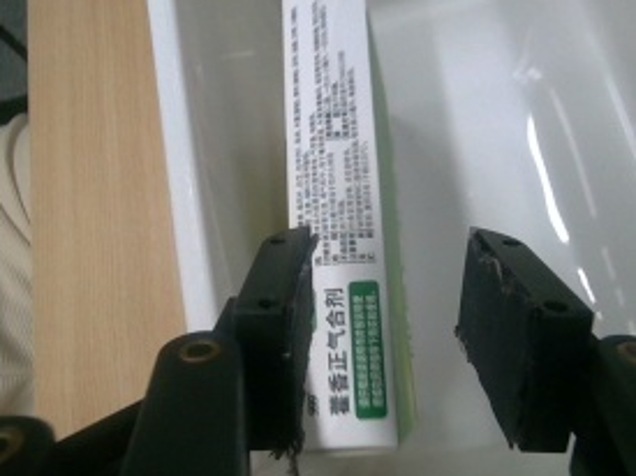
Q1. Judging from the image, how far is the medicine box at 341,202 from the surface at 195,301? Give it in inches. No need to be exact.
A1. 2 in.

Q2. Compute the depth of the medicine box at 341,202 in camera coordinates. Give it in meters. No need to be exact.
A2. 0.14 m.

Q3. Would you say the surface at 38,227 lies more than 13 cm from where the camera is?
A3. Yes.

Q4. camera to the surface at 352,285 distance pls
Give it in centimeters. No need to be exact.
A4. 13 cm.

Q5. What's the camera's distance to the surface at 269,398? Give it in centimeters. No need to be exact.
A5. 8 cm.

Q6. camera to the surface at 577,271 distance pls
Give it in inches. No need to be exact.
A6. 9 in.

